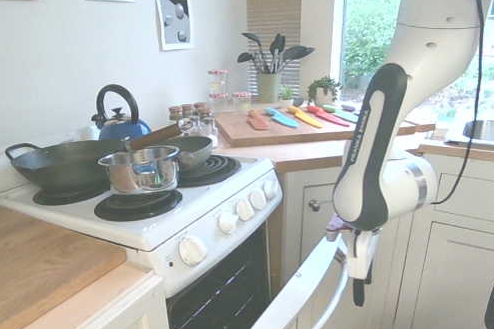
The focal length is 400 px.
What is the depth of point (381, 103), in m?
0.559
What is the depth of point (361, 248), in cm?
71.3
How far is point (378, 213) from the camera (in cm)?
60.0
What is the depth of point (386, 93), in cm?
55.0
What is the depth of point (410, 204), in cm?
62.8
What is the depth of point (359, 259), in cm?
71.7
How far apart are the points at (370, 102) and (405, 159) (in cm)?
14.1
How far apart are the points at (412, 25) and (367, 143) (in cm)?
16.5
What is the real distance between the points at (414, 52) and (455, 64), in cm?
5.6
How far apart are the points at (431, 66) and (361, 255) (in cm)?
33.8
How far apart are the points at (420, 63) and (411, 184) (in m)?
0.188
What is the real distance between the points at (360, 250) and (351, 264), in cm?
3.3
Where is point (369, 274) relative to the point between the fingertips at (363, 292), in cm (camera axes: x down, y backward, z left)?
-3.4, -2.2, -2.1
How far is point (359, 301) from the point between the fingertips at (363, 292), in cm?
5.1
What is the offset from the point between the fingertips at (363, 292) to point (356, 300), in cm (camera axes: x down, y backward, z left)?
0.6, 4.2, 2.9
